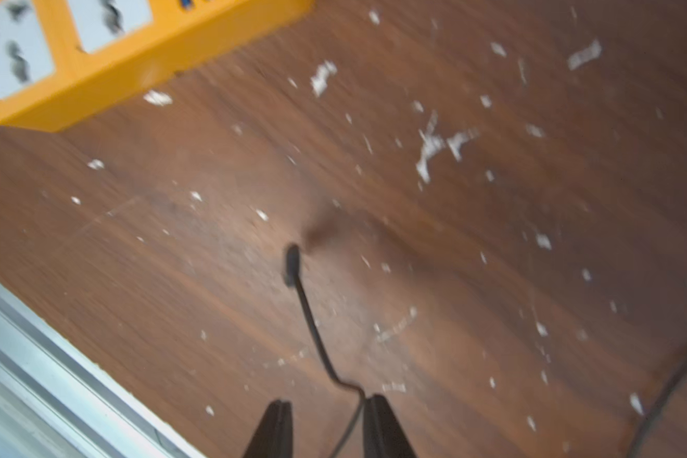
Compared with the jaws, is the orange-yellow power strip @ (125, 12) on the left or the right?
Left
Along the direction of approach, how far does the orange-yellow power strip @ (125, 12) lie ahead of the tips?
9.6 centimeters
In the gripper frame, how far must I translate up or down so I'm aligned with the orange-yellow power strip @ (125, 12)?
9.4 centimeters up
